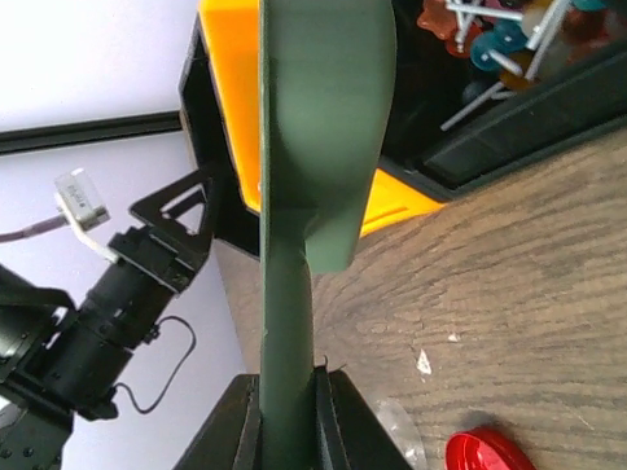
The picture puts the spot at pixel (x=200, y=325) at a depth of 82.0 cm.
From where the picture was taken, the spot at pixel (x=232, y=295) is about 76.4 cm away.
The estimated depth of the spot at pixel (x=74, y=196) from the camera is 37.7 cm.
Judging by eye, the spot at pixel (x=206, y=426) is 7.1 cm from the camera.
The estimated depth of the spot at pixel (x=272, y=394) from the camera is 7.7 cm.
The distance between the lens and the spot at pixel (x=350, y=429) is 7.1 cm.
